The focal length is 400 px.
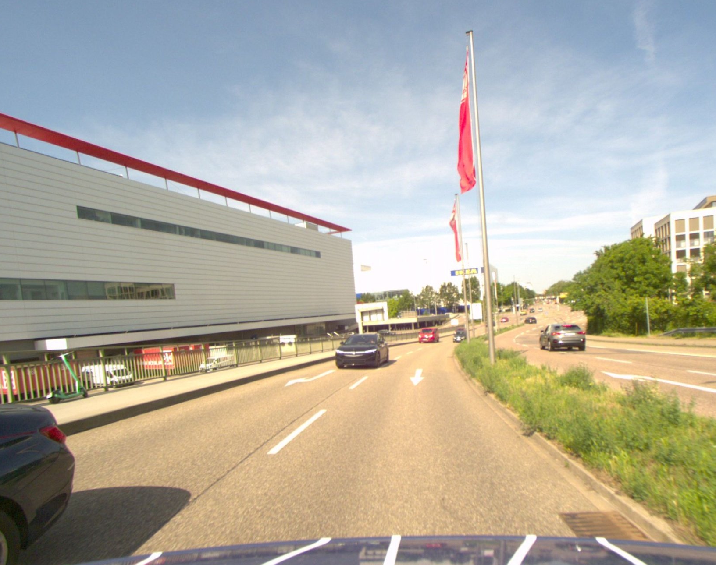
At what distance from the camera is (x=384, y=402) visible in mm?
9251

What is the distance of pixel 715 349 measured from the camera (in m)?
18.0

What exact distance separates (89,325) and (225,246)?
2708cm

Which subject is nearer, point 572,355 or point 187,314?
point 572,355

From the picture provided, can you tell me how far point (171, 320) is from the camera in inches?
2523

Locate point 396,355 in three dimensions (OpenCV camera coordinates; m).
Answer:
(2.68, 5.02, 26.62)

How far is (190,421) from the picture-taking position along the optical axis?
27.3 feet

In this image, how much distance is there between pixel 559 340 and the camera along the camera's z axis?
18793mm

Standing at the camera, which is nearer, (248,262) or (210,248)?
(210,248)

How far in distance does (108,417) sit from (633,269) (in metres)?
58.8

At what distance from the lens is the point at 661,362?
14.1 metres

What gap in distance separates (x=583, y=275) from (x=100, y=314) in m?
64.8

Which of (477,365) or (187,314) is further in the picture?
(187,314)

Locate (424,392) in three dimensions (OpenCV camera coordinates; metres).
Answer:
(1.94, 3.18, 11.03)

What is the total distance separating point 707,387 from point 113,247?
64.7 meters

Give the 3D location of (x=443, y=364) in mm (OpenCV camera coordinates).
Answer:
(4532, 4321, 20150)

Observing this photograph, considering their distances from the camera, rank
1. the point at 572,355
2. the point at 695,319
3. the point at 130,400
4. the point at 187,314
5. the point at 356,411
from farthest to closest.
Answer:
1. the point at 187,314
2. the point at 695,319
3. the point at 572,355
4. the point at 130,400
5. the point at 356,411

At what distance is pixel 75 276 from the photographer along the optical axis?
5352 cm

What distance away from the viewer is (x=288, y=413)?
27.6 feet

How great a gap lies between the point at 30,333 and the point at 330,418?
54171 mm

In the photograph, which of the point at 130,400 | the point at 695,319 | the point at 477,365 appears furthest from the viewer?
the point at 695,319

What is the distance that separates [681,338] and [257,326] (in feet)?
204

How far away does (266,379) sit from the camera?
46.7 ft
